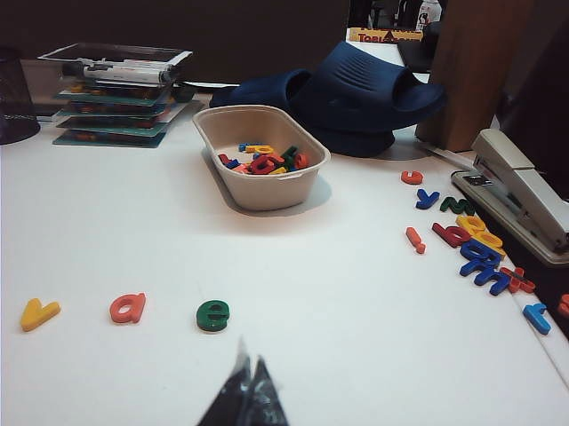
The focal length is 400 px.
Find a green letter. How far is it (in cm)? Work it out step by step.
Position in the image: (214, 315)
Edge pixels: (196, 316), (229, 316)
Size in the image = 229 − 196 = 33 px
Real size ≈ 2.3 cm
Depth = focal length × real size / size in the image = 400 × 2.3 / 33 = 27.9 cm
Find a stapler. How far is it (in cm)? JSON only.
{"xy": [521, 190], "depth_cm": 37.2}
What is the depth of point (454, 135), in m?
0.513
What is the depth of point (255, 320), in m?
0.282
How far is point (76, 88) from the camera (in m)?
0.541
